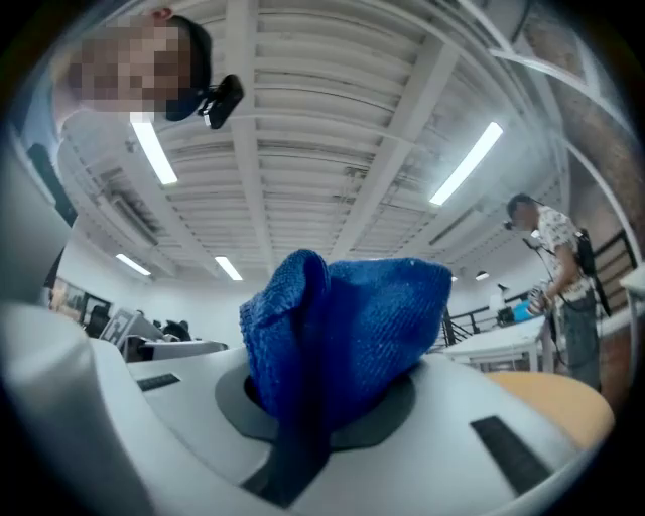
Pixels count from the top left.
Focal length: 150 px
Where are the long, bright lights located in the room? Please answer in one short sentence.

The long, bright lights are on the ceiling.

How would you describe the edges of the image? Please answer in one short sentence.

The corners are dark and the view is curved, as with a fisheye lens.

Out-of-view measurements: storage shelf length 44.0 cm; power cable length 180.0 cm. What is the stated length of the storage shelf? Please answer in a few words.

44.0 cm

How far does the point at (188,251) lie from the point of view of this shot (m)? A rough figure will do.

2.5 m.

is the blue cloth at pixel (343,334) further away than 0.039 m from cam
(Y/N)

Y.

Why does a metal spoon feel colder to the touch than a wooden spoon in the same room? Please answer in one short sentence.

Metal conducts heat away from the hand faster than wood does.

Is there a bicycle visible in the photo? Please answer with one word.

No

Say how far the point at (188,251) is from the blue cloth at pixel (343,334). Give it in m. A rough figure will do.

3.7 m.

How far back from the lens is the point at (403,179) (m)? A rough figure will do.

1.9 m.

